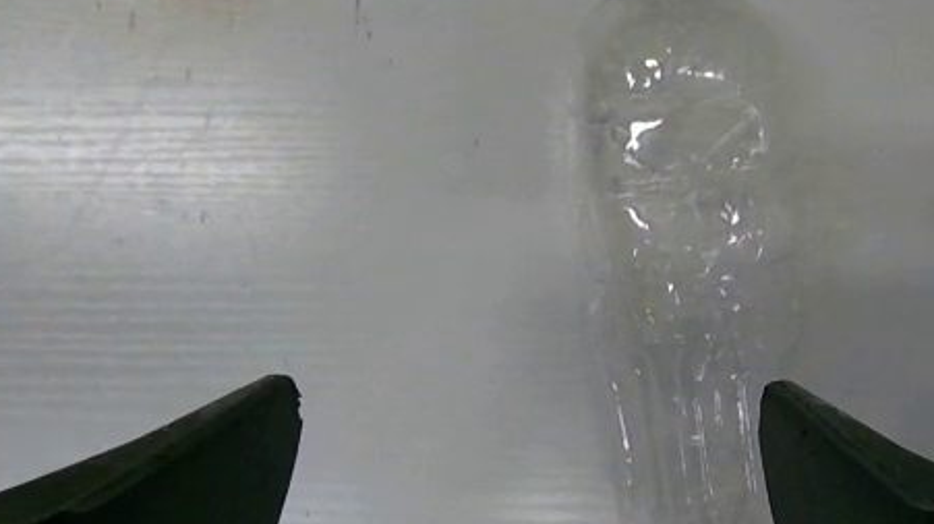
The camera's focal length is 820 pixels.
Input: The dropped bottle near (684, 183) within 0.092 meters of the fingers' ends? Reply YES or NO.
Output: NO
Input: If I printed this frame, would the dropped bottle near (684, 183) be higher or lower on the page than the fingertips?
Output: higher
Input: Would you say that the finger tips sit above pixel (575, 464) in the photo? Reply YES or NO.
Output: YES
